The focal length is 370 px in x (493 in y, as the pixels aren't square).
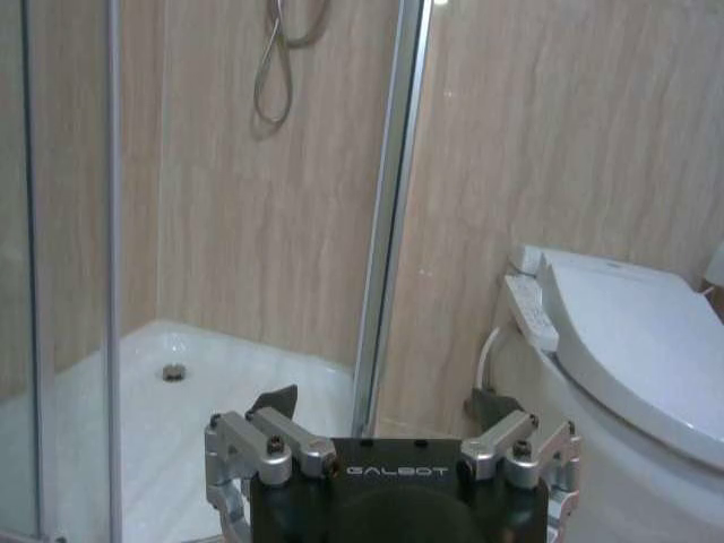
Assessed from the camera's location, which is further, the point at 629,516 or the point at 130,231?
the point at 130,231

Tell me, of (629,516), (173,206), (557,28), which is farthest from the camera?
(173,206)

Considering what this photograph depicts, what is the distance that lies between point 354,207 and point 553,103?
703 mm

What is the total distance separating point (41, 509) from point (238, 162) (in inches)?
35.57

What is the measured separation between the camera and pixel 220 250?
1333 millimetres

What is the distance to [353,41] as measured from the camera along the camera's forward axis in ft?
3.995

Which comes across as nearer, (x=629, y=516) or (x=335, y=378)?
(x=629, y=516)

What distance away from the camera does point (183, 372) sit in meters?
1.208

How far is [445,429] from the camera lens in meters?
1.357

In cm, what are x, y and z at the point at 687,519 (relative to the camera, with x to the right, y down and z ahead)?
(54.4, 31.8, 63.3)

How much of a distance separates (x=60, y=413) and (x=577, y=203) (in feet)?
4.623

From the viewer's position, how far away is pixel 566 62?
119.2 cm

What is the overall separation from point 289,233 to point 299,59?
440 millimetres

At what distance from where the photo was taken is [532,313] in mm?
891

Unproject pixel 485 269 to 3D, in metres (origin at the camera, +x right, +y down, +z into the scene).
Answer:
(0.405, -0.009, 1.284)

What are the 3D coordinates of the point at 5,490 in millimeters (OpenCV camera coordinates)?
(-612, 274, 618)

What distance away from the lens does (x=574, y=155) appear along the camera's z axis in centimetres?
122.3

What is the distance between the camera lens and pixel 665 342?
792 millimetres

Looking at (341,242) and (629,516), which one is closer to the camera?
(629,516)

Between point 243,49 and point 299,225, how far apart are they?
478 millimetres

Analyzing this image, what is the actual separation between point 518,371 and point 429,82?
0.723 metres

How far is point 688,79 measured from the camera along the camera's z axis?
3.861 ft

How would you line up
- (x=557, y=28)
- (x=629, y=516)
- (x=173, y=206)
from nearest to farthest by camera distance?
1. (x=629, y=516)
2. (x=557, y=28)
3. (x=173, y=206)
